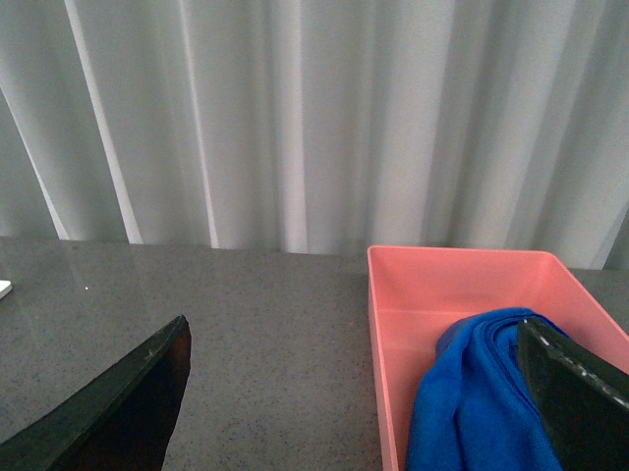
end effector to the blue towel at column 482, row 393 axial - 17.8 cm.
lateral correction for the blue towel at column 482, row 393 - Right 15.4 cm.
Fingers up or down in cam image for the blue towel at column 482, row 393 - Down.
